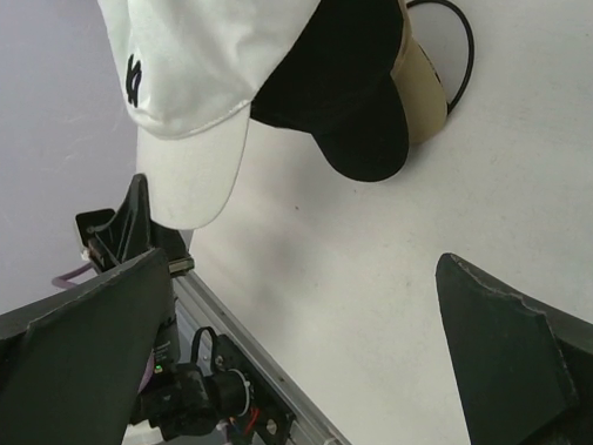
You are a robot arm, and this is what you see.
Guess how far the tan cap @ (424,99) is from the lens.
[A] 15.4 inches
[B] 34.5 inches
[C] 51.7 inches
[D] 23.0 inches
A

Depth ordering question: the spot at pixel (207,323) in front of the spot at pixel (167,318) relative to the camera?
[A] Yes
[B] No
B

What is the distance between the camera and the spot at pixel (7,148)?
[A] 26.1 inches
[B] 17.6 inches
A

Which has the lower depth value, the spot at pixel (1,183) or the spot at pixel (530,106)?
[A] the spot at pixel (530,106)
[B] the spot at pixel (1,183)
A

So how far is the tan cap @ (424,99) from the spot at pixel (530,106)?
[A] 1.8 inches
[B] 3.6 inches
B

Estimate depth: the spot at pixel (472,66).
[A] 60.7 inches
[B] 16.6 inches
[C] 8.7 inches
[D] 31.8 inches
B

